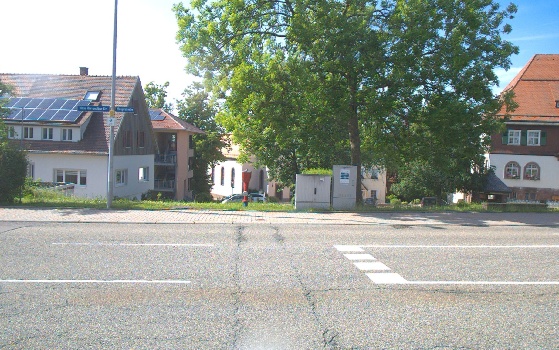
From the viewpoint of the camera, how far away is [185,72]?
18.5m

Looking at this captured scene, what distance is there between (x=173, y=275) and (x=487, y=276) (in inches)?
182

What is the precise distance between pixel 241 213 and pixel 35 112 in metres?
31.7

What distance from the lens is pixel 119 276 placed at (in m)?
6.85

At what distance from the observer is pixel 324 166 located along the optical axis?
91.8 feet

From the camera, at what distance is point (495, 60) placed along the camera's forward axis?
61.5ft

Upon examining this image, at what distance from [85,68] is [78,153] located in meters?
9.63

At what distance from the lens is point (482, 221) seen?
46.2 ft

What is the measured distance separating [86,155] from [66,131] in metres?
2.81

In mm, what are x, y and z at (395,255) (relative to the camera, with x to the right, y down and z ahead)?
(2095, 1384, 8861)

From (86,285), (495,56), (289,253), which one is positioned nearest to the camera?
(86,285)

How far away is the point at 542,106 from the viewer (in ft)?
188

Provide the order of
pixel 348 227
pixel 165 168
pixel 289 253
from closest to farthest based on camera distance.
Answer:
pixel 289 253, pixel 348 227, pixel 165 168

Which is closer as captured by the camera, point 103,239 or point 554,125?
point 103,239

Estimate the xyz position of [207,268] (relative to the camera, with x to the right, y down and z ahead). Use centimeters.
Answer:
(-109, 135, 746)

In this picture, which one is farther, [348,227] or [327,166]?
[327,166]

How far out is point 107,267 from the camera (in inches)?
294

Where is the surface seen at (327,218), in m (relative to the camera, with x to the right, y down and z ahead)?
(1.37, 1.18, 14.05)

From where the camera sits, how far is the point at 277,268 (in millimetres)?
7630

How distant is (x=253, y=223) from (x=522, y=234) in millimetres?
6660

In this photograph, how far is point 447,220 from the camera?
14.0 metres

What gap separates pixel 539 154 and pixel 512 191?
4.98 metres

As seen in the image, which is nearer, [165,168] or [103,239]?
[103,239]
